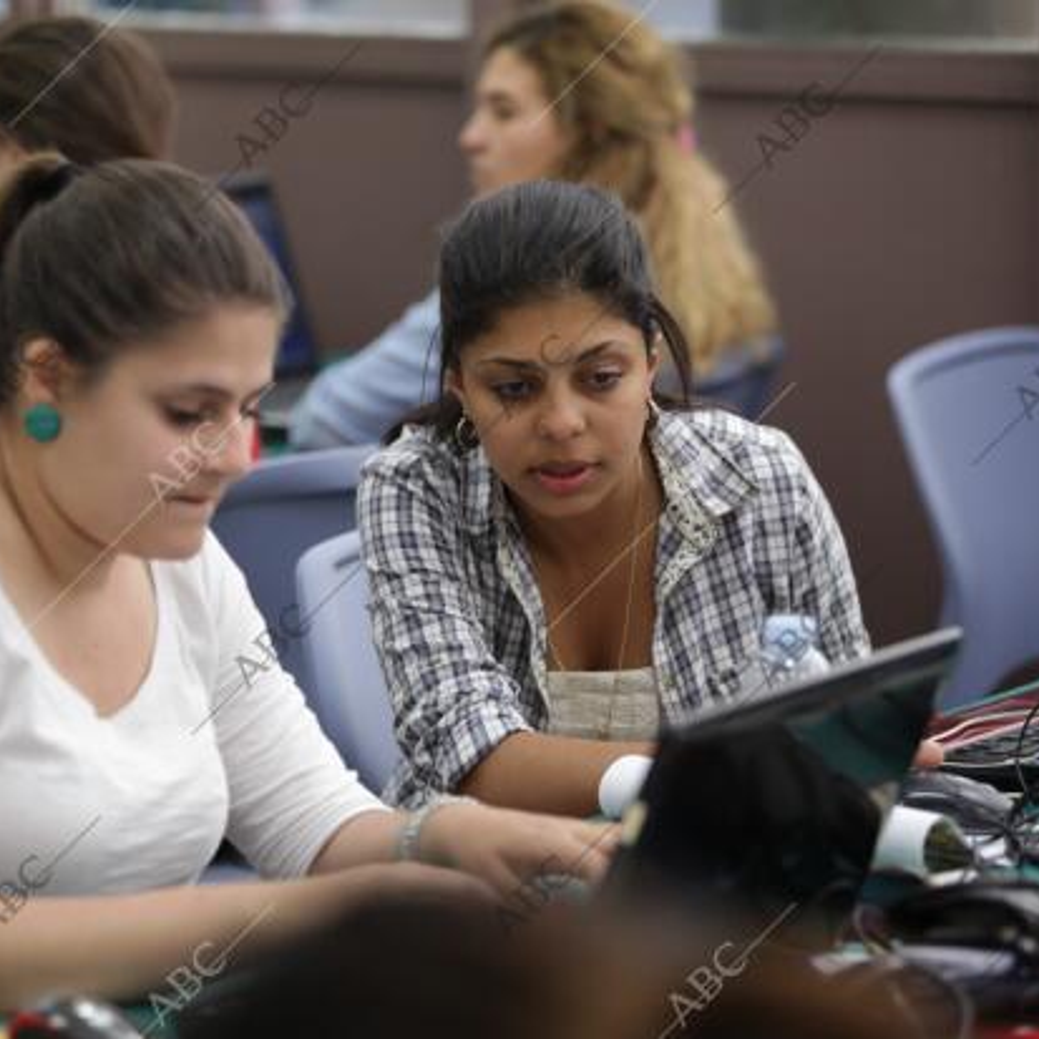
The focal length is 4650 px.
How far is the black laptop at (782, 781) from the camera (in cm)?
275.5
